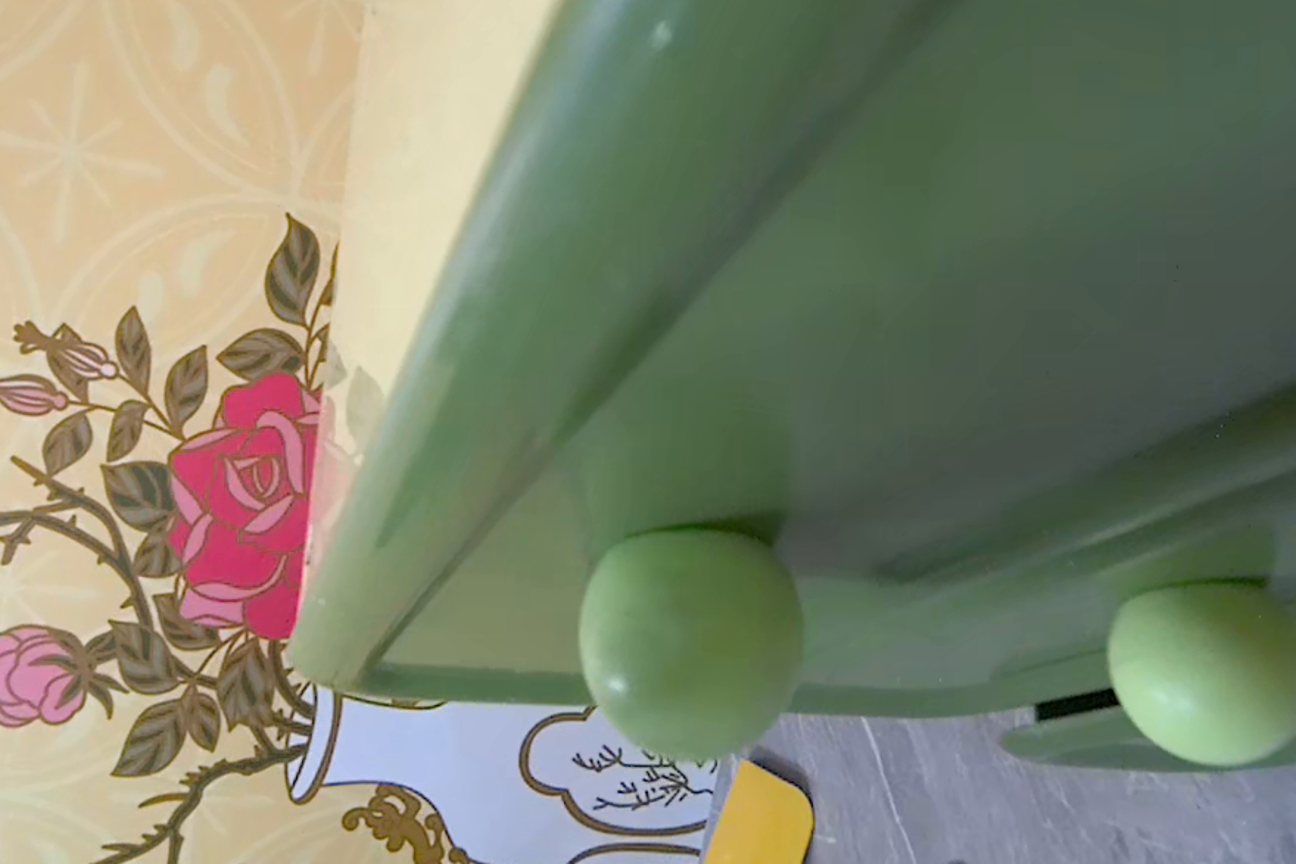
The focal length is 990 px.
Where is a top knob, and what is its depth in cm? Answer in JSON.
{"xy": [692, 641], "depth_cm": 9.9}
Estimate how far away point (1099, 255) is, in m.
0.06
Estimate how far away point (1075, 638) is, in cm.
15.4
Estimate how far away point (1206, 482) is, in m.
0.09
